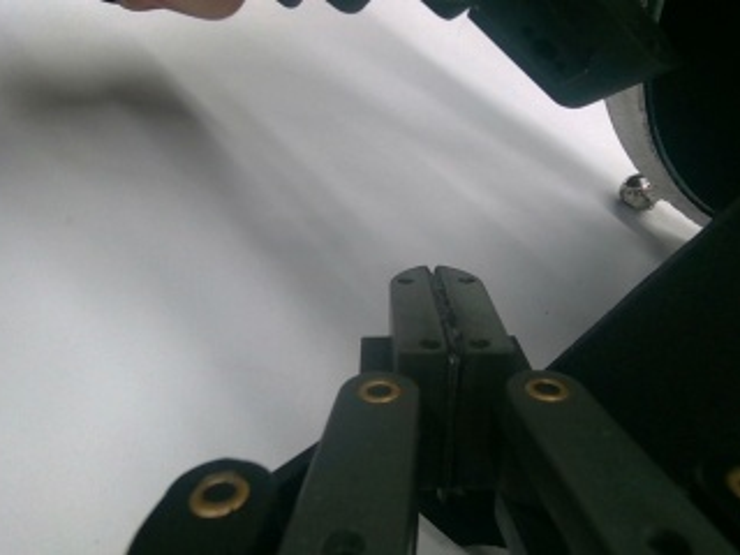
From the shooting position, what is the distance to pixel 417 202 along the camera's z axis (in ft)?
0.504

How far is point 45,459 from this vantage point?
10.4cm

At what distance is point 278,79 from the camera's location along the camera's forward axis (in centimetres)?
18.1

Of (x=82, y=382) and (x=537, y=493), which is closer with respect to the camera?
(x=537, y=493)

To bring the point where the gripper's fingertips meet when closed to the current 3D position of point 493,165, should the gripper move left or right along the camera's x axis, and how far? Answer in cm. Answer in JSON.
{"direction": "right", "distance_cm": 2.8}

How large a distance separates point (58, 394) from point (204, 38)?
5.52 inches

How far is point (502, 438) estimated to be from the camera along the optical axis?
0.072 meters

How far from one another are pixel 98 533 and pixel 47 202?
0.090m

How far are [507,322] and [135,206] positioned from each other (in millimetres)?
108

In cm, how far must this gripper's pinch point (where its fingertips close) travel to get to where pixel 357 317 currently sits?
2.4

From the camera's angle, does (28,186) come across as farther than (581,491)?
Yes

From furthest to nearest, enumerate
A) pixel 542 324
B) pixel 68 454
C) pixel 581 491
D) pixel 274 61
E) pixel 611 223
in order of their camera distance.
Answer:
pixel 274 61
pixel 611 223
pixel 542 324
pixel 68 454
pixel 581 491

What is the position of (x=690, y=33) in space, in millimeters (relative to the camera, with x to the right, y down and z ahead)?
(72, -55, 109)

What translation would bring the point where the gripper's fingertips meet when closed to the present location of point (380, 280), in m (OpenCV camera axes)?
(-0.010, -0.006, 0.024)

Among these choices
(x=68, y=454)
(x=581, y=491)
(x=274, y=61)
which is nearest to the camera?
(x=581, y=491)

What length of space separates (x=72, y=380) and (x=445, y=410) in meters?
0.086

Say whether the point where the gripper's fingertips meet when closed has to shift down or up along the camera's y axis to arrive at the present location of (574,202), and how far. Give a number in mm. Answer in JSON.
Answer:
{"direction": "up", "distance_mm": 31}

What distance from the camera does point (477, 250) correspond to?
145 millimetres

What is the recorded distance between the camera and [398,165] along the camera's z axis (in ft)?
0.532

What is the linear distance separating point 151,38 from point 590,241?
17.1 cm

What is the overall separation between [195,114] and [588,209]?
0.132 m

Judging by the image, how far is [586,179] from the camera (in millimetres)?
167

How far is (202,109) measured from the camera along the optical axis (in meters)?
0.168

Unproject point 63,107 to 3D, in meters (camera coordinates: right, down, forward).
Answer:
(-0.097, -0.054, 0.163)

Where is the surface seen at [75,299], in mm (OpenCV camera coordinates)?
(-72, 5, 125)

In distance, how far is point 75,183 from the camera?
0.478ft

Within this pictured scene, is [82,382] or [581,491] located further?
[82,382]
